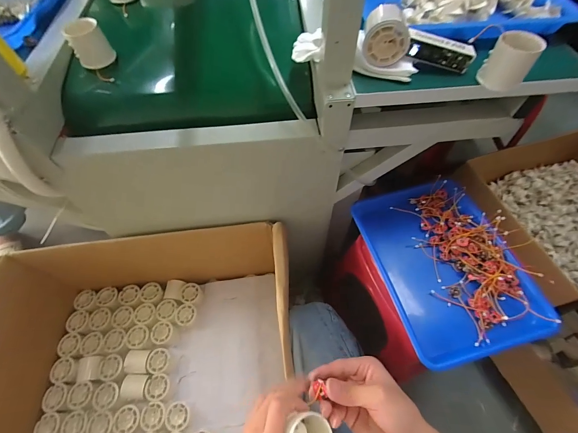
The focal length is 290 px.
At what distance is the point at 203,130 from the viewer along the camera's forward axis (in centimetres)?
43.9

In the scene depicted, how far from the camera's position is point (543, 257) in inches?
25.48

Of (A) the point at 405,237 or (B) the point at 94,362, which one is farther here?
(B) the point at 94,362

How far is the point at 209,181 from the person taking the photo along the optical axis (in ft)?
1.946

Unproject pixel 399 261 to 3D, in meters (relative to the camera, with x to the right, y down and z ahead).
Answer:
(0.218, 0.090, 0.567)

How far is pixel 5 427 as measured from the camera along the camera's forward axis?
573mm

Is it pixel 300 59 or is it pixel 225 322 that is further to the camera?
pixel 225 322

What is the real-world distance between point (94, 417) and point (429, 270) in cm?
79.3

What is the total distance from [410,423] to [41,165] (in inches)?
23.19

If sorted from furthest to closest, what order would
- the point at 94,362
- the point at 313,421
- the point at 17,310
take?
the point at 94,362 → the point at 17,310 → the point at 313,421

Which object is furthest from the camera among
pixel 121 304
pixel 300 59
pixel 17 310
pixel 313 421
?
pixel 121 304

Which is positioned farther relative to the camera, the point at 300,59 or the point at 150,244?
the point at 150,244

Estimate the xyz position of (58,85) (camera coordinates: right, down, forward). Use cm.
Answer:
(-36.3, -20.6, 44.9)

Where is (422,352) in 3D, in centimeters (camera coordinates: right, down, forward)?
(21.6, 22.1, 46.4)

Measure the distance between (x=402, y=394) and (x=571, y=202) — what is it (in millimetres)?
1081

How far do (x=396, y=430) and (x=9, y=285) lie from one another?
0.758m

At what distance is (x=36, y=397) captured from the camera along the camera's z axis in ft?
2.108

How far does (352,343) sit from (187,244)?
1.683 feet

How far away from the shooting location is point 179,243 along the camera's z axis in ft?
2.664

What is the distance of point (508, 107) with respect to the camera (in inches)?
17.43

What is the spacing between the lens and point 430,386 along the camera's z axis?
2.943 feet

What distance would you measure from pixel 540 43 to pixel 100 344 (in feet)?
3.340

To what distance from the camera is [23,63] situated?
435 mm
